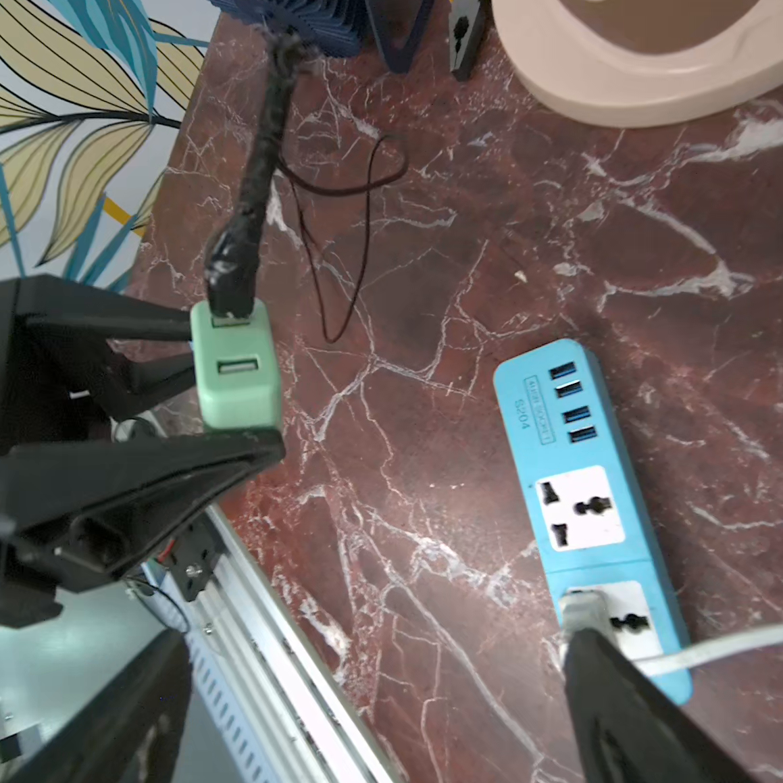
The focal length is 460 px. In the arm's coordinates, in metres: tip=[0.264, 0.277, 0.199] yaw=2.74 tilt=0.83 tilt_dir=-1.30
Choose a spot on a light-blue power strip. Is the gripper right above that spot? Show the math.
Light-blue power strip: at (591, 524)
Where the gripper would land: (561, 547)
Offset right in the image ≈ 0.015 m
Offset up in the image ≈ 0.012 m
Image right, in the arm's axes = (cos(yaw), sin(yaw)) = (cos(2.74), sin(2.74)) = (-0.920, 0.391)
Image up, in the arm's axes = (-sin(yaw), cos(yaw)) = (-0.391, -0.920)
Move = offset right * image right + offset up * image up = 0.015 * (-0.920, 0.391) + 0.012 * (-0.391, -0.920) = (-0.018, -0.005) m
Goal = tip + move = (0.264, 0.277) + (-0.018, -0.005) = (0.246, 0.272) m
Length of the move = sqrt((-0.018)^2 + (-0.005)^2) = 0.019 m
Lined up (within 0.02 m)? 0.019 < 0.02, so yes
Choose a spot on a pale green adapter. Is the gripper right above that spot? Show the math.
Pale green adapter: at (235, 361)
Where the gripper would land: (561, 547)
Offset right in the image ≈ -0.061 m
Offset up in the image ≈ 0.067 m
Image right, in the arm's axes = (cos(yaw), sin(yaw)) = (cos(2.74), sin(2.74)) = (-0.920, 0.391)
Image up, in the arm's axes = (-sin(yaw), cos(yaw)) = (-0.391, -0.920)
Move = offset right * image right + offset up * image up = -0.061 * (-0.920, 0.391) + 0.067 * (-0.391, -0.920) = (0.030, -0.085) m
Goal = tip + move = (0.264, 0.277) + (0.030, -0.085) = (0.294, 0.192) m
Length of the move = sqrt(0.030^2 + (-0.085)^2) = 0.090 m
Lined up (within 0.02 m)? 0.090 >= 0.02, so no
